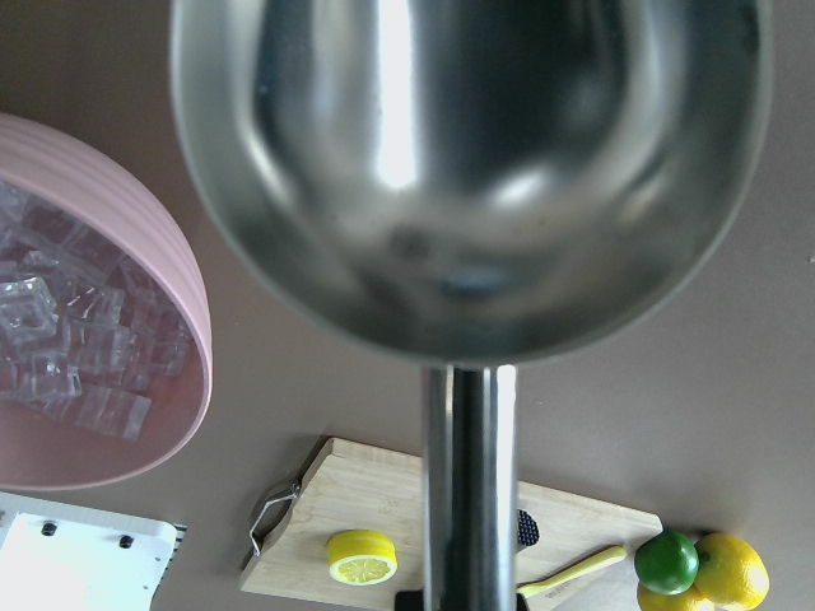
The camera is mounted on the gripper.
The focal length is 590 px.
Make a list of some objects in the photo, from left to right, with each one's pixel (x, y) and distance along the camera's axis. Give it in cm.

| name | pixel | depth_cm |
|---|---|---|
| clear ice cube | [9, 371] | 30.9 |
| clear ice cube | [13, 200] | 25.4 |
| clear ice cube | [27, 306] | 28.7 |
| pink bowl | [37, 452] | 31.5 |
| clear ice cube | [45, 376] | 30.4 |
| clear ice cube | [45, 224] | 26.4 |
| clear ice cube | [59, 343] | 29.9 |
| clear ice cube | [87, 302] | 29.5 |
| clear ice cube | [93, 256] | 27.9 |
| clear ice cube | [97, 349] | 30.5 |
| clear ice cube | [106, 411] | 31.3 |
| clear ice cube | [138, 283] | 29.9 |
| clear ice cube | [166, 358] | 31.2 |
| wooden cutting board | [349, 484] | 45.9 |
| yellow lemon half | [359, 556] | 49.2 |
| yellow knife | [611, 555] | 54.9 |
| green lime | [667, 563] | 54.0 |
| yellow lemon half | [731, 573] | 55.2 |

